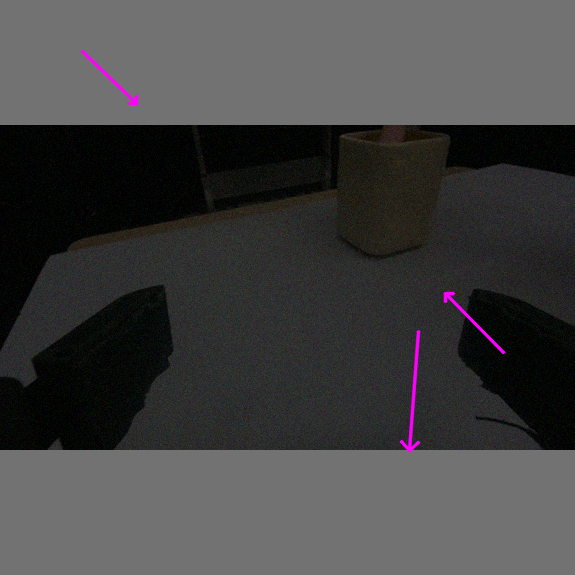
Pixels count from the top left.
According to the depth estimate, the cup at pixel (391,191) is 27 cm from the camera.
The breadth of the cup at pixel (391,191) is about 10 cm.
